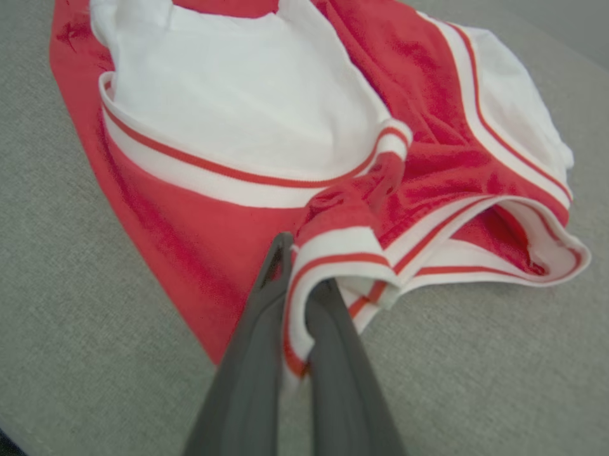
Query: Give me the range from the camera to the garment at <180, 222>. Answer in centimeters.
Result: about 13.3 cm
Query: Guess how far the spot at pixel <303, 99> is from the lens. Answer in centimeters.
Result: about 15.1 cm
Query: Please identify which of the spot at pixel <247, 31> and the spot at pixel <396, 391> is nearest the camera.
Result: the spot at pixel <396, 391>
